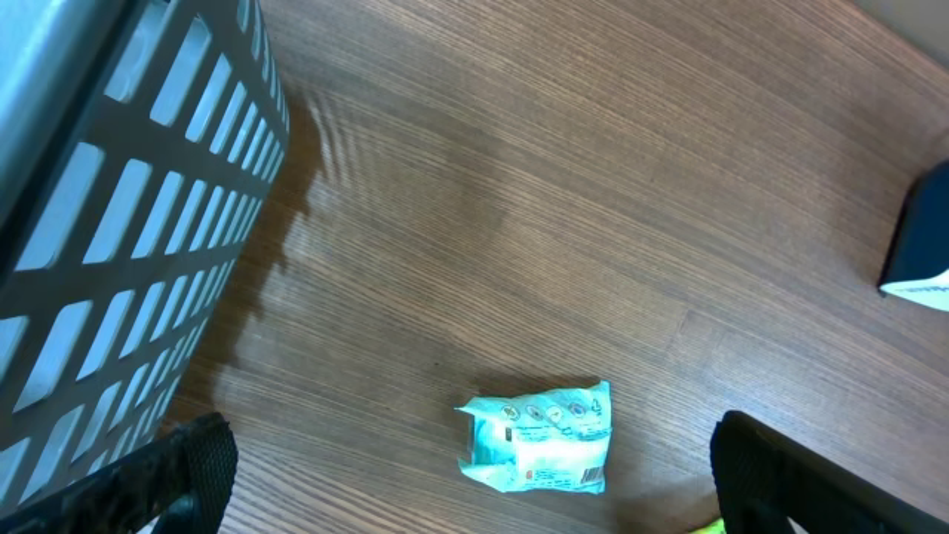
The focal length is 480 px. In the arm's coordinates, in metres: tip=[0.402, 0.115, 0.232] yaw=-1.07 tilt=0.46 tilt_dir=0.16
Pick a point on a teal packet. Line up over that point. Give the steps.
Teal packet: pixel (539, 445)
Going straight down, the gripper lands at: (417, 309)
Error right in the image ~ 0.076 m
Error up in the image ~ -0.085 m
Image right, in the arm's axes = (cos(yaw), sin(yaw)) = (cos(-1.07), sin(-1.07)) = (0.480, -0.877)
Image up, in the arm's axes = (-sin(yaw), cos(yaw)) = (0.877, 0.480)
Move = error right * image right + error up * image up = 0.076 * (0.480, -0.877) + (-0.085) * (0.877, 0.480) = (-0.038, -0.107) m
New position = tip + move = (0.402, 0.115) + (-0.038, -0.107) = (0.364, 0.008) m
Length of the move = sqrt((-0.038)**2 + (-0.107)**2) = 0.114 m
Lined up before moving (within 0.02 m)? 0.114 >= 0.02, so no
